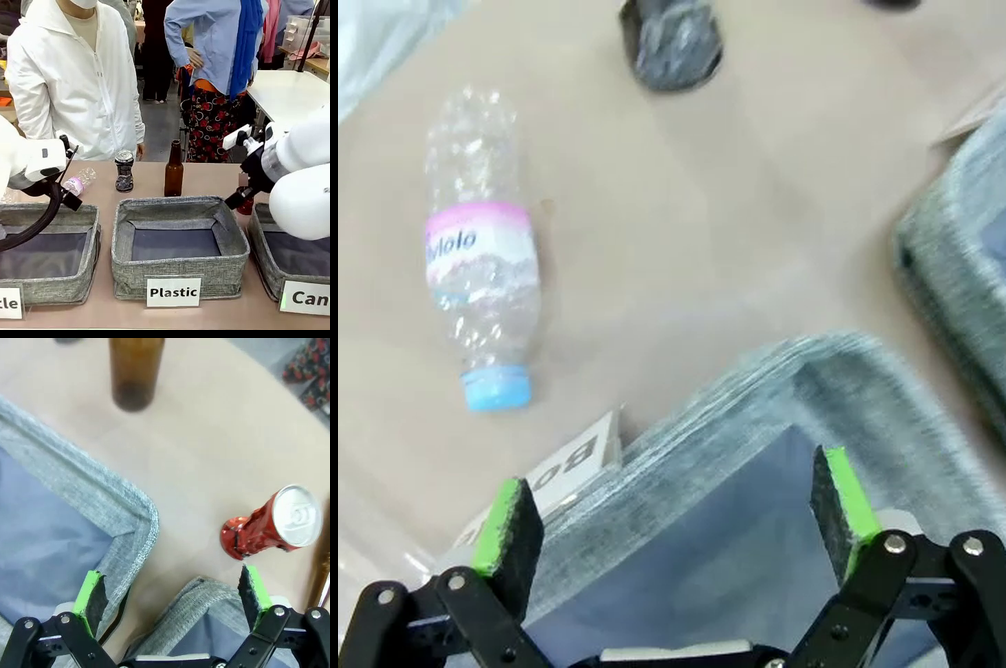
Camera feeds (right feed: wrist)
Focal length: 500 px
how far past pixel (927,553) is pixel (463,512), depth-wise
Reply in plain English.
Behind pixel (927,553), at a greater camera distance, sits pixel (463,512), by 6.5 in.
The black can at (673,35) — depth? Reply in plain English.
In camera coordinates, the black can at (673,35) has a depth of 8.8 in.
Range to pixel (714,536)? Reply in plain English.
By my estimate, pixel (714,536) is 9.4 in from the camera.
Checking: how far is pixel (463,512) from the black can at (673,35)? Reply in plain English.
The real-world distance between pixel (463,512) and the black can at (673,35) is approximately 11.1 in.
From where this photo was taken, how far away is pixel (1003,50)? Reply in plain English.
Pixel (1003,50) is at a depth of 9.9 in.
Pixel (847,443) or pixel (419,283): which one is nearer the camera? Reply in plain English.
Of pixel (419,283) and pixel (847,443), the one nearer the lens is pixel (847,443).
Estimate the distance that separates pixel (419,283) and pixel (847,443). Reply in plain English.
Between pixel (419,283) and pixel (847,443), the distance is 10.1 in.
